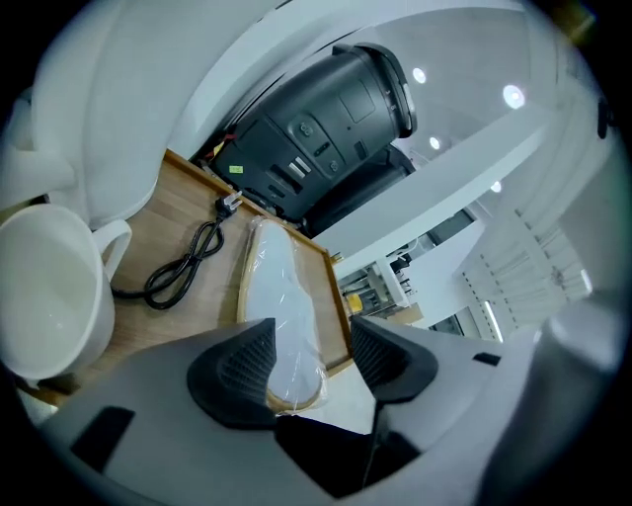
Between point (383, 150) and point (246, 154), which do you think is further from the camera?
point (383, 150)

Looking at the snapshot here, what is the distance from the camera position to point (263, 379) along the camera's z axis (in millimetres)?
77

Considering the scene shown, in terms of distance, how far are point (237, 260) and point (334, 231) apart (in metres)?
0.712

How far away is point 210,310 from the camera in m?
0.138

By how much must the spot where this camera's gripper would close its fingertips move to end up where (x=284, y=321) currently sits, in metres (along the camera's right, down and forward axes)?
(-0.046, 0.041, 0.069)

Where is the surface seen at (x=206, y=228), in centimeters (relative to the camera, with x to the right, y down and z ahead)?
(-14.4, -2.6, 17.4)

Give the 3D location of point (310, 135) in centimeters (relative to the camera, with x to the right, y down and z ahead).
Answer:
(-1.6, -48.9, 55.7)

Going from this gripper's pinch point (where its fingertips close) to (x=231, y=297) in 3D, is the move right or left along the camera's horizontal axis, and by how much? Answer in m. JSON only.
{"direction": "left", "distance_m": 0.111}

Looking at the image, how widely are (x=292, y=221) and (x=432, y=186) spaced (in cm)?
85.6

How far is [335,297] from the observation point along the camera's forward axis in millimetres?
364

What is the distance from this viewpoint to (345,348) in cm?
28.7

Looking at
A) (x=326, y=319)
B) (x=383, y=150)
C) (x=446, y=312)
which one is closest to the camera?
(x=326, y=319)

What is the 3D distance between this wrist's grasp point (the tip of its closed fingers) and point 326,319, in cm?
20.9

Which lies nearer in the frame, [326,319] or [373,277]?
[326,319]

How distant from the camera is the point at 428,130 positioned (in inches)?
114.11

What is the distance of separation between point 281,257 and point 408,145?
5.466m

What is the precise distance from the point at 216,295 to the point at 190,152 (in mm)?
689

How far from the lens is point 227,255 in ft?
0.623

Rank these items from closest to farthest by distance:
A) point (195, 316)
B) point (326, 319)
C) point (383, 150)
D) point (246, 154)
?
point (195, 316) < point (326, 319) < point (246, 154) < point (383, 150)

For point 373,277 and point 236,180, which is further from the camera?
point 373,277

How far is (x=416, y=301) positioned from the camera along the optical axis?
3.459 m

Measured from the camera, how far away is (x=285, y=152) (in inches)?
23.27

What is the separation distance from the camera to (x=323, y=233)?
35.76 inches

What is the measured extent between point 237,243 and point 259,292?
87mm

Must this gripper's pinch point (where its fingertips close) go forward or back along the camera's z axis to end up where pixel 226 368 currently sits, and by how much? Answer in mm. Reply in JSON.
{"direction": "back", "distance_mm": 61}

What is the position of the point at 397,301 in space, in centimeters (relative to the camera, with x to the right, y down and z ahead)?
(44.7, 28.7, 71.5)

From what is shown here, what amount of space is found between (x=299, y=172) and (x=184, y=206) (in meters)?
0.626
